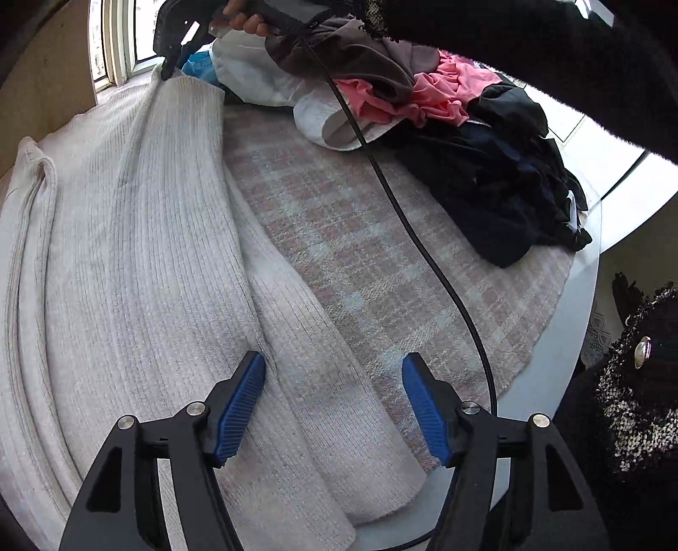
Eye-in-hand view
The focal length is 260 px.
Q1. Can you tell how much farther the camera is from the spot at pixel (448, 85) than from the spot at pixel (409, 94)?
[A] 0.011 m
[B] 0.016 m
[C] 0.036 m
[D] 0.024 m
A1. [C]

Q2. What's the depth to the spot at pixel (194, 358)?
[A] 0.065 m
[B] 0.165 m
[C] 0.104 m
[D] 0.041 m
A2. [C]

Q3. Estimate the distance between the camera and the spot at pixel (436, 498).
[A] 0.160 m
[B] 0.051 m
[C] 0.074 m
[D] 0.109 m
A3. [D]

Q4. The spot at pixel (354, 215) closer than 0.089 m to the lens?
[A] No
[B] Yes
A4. [A]

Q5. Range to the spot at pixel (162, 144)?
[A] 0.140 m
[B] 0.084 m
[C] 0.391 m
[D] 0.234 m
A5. [A]

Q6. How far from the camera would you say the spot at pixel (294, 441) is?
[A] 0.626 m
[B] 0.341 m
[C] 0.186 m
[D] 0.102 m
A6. [D]

